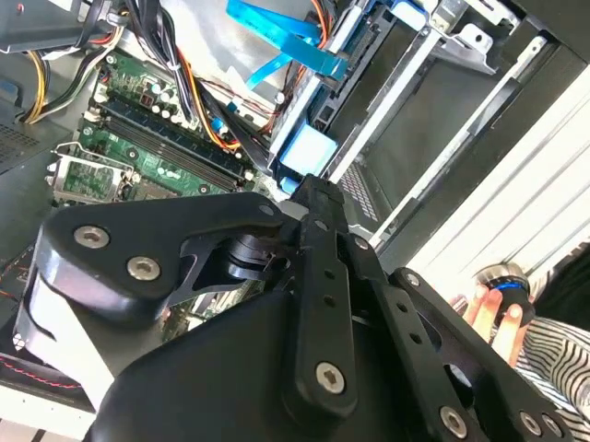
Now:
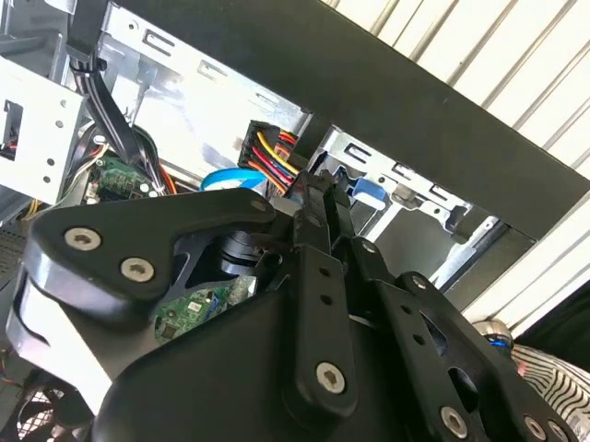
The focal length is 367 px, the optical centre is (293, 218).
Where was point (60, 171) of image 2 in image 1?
out of view
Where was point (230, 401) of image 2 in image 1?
on the gripper
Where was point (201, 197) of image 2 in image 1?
on the gripper
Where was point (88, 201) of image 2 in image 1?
[98, 99]
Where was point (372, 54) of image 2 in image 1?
out of view
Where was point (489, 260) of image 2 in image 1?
[535, 90]
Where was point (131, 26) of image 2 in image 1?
out of view
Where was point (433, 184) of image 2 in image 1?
out of view
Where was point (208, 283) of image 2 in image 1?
on the gripper
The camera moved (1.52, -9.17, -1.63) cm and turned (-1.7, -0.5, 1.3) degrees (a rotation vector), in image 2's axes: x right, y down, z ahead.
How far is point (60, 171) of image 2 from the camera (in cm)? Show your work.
Same point in image 1: out of view, so can't triangulate
Estimated depth: about 17.0 cm
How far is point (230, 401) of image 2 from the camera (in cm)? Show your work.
Same point in image 1: it moves with the camera, so can't triangulate
Estimated depth: about 6.1 cm
